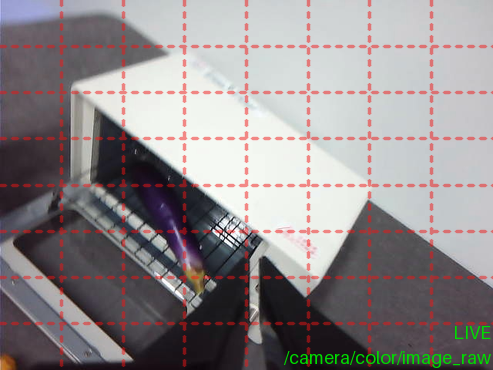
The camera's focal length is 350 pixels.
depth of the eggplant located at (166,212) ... 18.3 in.
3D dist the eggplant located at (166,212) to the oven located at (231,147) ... 4.9 in.
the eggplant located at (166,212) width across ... 1.5 in.
